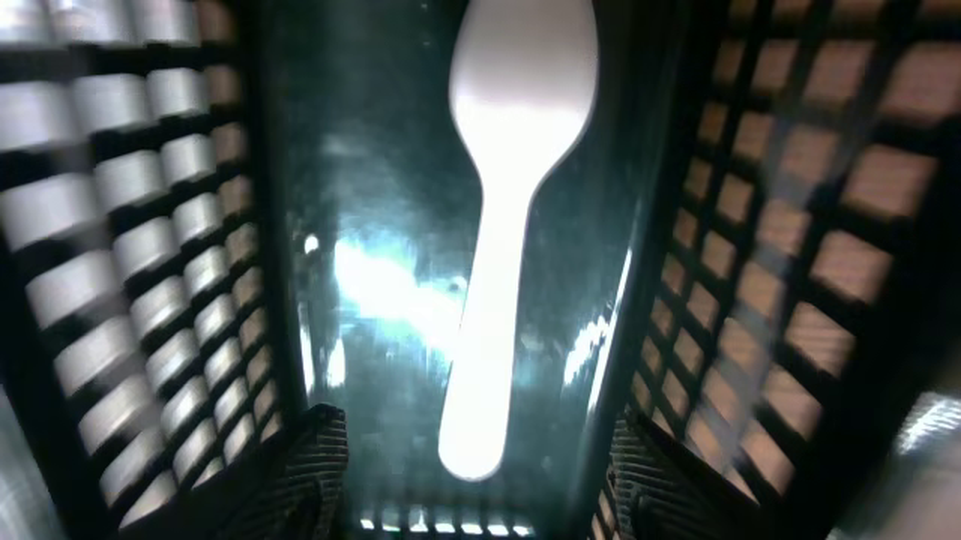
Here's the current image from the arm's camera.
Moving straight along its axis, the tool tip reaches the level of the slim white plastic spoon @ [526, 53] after 5.0 centimeters.
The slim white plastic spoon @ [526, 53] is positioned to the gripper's right.
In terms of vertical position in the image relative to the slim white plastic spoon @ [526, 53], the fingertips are further down.
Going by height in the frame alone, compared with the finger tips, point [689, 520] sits lower.
